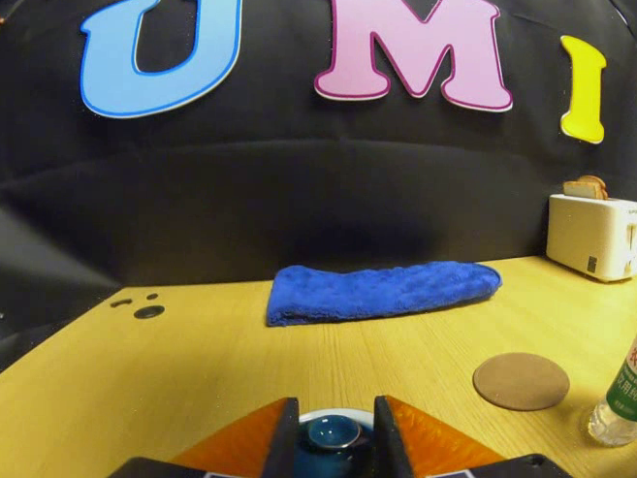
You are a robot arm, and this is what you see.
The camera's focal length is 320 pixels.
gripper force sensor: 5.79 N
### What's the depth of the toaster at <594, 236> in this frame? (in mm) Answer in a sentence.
The image puts the toaster at <594, 236> at a depth of 397 millimetres.

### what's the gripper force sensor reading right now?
5.79 N

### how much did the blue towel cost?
i can't tell what the towel cost from a photo.

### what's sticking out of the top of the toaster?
there's what looks like sliced bread sticking out of the top of the toaster.

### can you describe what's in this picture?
a gripper with orange fingers is over a light wooden table with a blue towel, a white toaster, a round brown disc and part of a clear bottle, in front of a black backdrop with colourful letters.

